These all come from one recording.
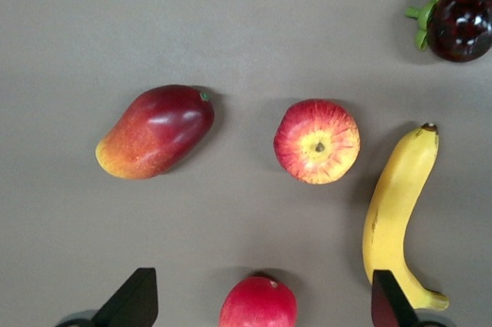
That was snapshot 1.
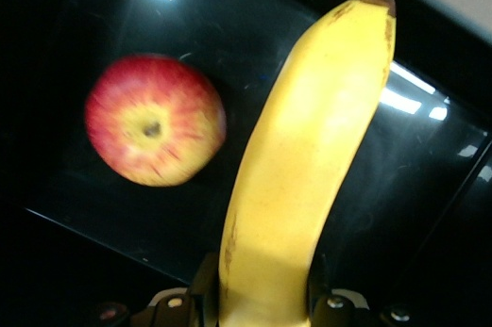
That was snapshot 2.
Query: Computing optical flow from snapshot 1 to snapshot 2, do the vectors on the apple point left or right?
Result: left
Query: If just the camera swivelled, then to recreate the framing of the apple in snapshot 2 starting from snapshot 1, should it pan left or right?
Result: right
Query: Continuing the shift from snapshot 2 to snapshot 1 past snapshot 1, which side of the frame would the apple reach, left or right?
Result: right
